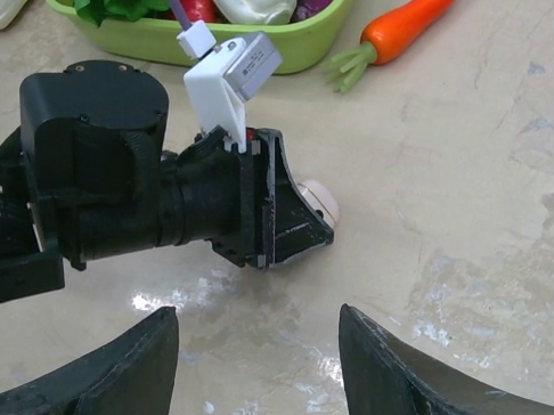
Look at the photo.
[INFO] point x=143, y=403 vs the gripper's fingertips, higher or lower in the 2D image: lower
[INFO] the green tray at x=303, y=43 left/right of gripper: right
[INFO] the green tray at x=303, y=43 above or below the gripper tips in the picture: above
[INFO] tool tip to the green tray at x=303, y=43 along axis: 0.360 meters
